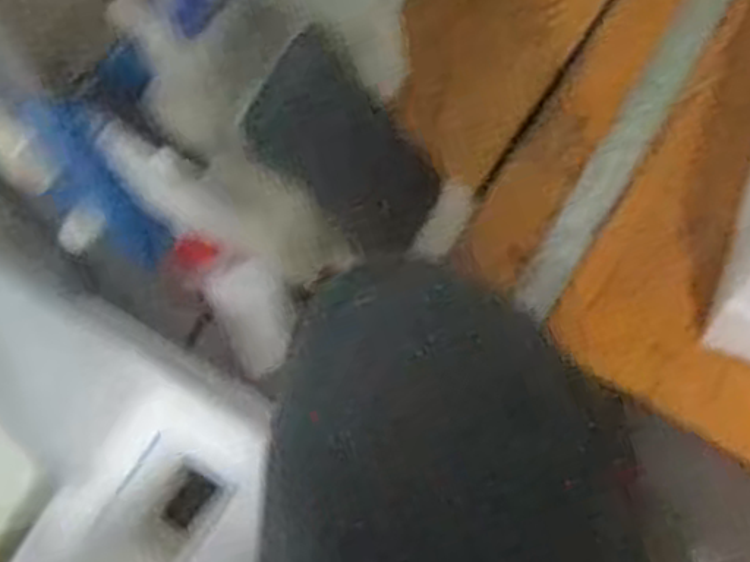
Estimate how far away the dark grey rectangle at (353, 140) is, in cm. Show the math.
Endpoints: (268, 73), (423, 228)
Actual size ≈ 12.9 cm
Size in pixels = √((423 - 268)² + (228 - 73)²) = 219 px
Focal length ≈ 1050 px
Distance = focal length · actual size / size in pixels = 1050 · 12.9 / 219 = 61.8 cm
